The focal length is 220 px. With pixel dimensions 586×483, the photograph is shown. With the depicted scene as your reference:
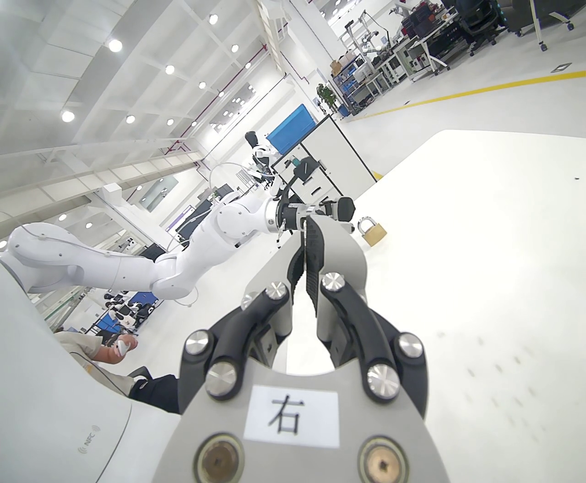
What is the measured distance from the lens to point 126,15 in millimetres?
2523

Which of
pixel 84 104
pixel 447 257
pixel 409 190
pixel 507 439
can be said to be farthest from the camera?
pixel 84 104

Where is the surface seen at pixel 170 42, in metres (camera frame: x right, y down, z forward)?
(-2.268, -3.377, 3.562)

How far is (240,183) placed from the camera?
632.3cm

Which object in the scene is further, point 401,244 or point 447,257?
point 401,244

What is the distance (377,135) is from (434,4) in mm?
2582

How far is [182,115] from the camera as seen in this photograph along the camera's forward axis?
18.894 feet

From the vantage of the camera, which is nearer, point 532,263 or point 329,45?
point 532,263

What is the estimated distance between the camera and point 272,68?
20.235 feet

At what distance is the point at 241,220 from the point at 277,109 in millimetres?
6876

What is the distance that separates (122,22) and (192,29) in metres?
1.458

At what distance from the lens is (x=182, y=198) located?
238.65 inches

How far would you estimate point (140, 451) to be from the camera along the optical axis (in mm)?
295

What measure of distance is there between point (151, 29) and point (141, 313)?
19.018ft

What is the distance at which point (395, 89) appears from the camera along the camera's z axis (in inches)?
212.82

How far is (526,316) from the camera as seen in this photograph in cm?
19.8

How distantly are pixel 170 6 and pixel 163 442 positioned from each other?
4.929 meters

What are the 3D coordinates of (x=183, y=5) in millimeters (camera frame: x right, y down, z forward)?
(-1821, -3601, 3090)

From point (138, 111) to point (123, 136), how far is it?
31.47 inches

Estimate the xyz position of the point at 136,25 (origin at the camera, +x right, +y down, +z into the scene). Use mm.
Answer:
(-2294, -2923, 2715)

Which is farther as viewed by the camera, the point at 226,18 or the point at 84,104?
the point at 226,18

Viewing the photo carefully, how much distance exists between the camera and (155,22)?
9.681ft

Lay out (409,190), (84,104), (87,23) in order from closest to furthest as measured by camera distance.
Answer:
(409,190) < (87,23) < (84,104)
